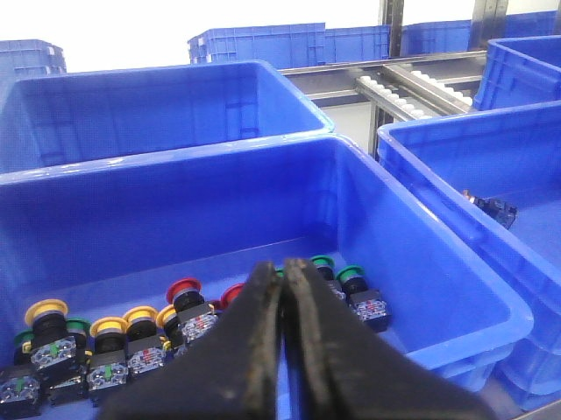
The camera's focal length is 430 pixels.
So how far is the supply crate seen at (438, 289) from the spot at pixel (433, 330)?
4.8 cm
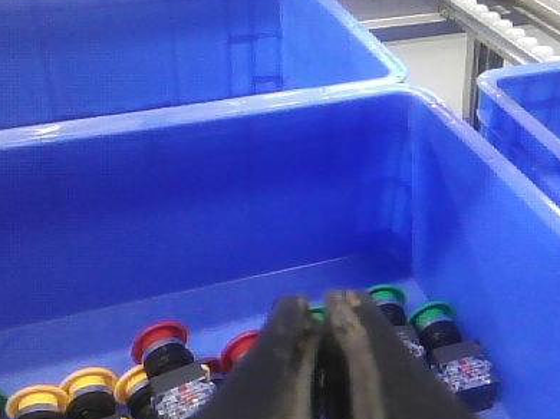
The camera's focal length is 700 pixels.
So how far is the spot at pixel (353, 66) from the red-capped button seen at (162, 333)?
30.1 cm
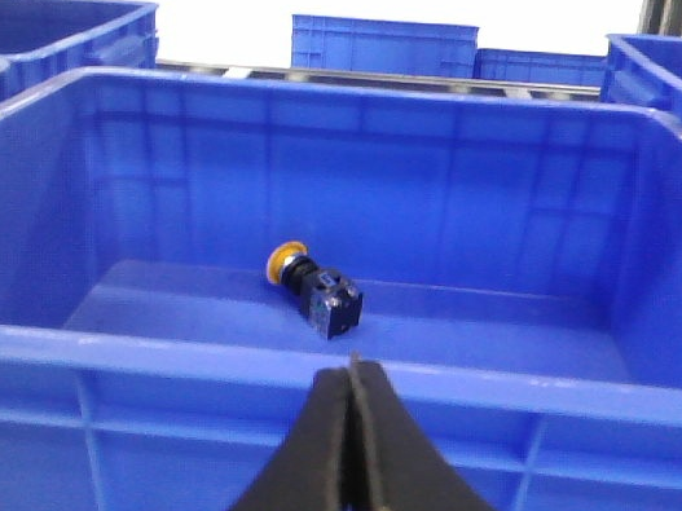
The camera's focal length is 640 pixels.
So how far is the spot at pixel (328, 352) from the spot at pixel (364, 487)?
36.4 cm
